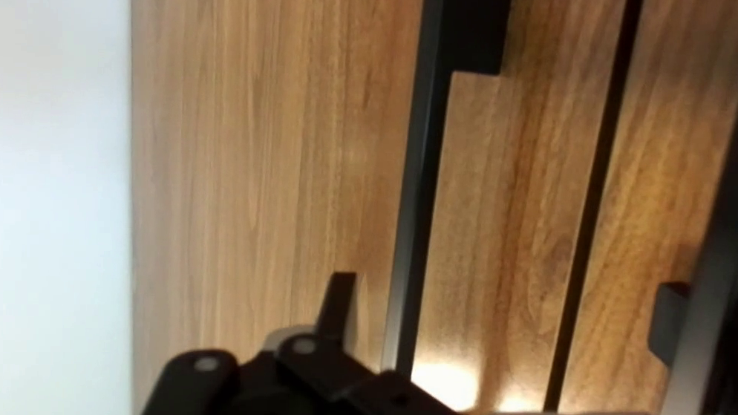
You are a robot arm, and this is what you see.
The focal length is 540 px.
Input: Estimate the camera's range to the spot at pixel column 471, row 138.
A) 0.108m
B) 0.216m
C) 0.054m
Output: B
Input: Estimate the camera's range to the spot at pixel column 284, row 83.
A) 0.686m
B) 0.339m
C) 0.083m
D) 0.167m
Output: B
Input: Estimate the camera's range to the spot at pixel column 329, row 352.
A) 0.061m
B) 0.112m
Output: B
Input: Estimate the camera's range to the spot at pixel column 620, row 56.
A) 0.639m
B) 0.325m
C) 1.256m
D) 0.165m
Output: D
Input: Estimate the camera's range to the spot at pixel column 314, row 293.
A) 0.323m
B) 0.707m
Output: A
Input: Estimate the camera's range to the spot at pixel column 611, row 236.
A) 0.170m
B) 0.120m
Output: A
